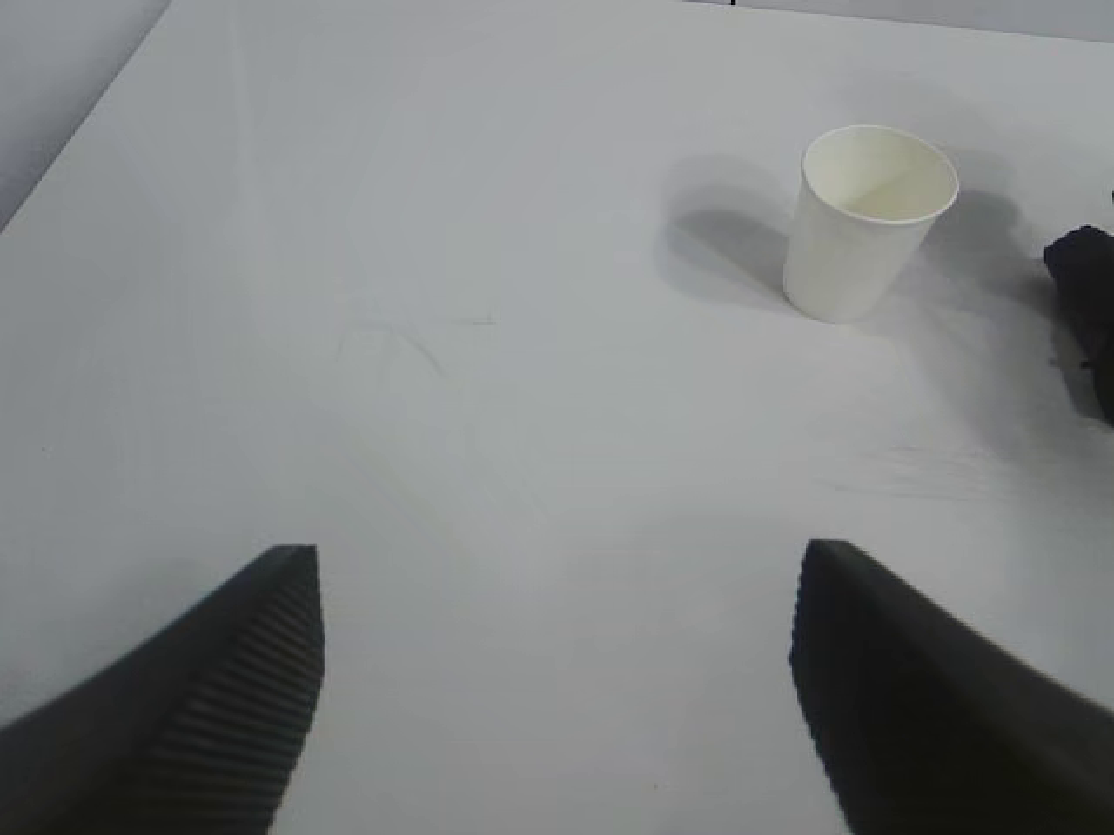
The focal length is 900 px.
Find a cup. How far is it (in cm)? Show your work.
Location: (876, 183)
Opposite edges: (789, 297), (911, 134)
Apparent size = sqrt((911 - 789)^2 + (297 - 134)^2) = 204 px
Real size: about 9.8 cm
Depth = focal length * real size / apparent size = 900 * 9.8 / 204 = 43.2 cm
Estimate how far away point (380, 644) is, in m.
0.37
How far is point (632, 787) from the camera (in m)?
0.34
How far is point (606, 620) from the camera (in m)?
0.38
